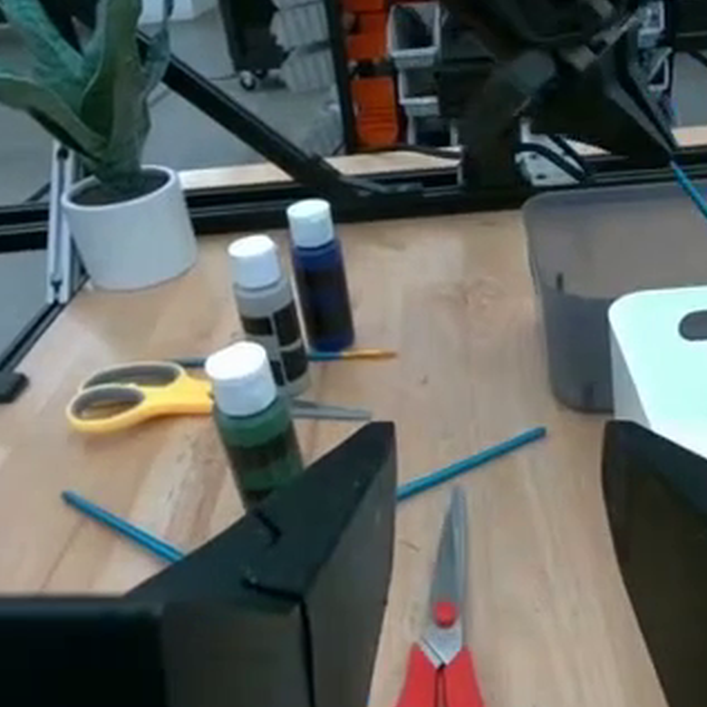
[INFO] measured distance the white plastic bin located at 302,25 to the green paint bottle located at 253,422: 272.8 cm
